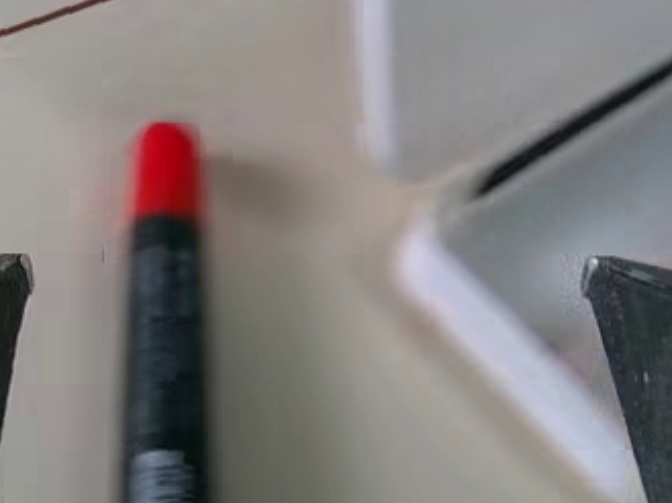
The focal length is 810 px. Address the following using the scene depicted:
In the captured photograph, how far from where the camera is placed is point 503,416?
197 millimetres

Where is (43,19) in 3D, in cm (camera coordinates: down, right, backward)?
(-7.2, -9.1, -24.1)

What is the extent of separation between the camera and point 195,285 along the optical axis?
0.18 m

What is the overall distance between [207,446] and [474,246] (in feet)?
0.32

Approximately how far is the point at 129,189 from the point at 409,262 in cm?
7.6

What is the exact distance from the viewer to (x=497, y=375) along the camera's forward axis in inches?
7.94

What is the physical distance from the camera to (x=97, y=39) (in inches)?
9.46

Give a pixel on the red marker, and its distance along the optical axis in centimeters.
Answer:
[158,407], 16.1 centimeters

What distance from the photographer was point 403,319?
0.21m

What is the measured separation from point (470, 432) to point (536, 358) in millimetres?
23

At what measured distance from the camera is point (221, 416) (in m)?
0.18

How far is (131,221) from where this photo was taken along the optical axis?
7.38 inches

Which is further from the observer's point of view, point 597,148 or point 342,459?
point 597,148

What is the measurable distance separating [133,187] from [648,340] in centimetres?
13.2

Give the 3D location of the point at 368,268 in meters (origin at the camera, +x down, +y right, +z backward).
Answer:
(0.004, 0.008, -0.213)

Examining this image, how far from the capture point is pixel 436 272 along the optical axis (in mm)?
208
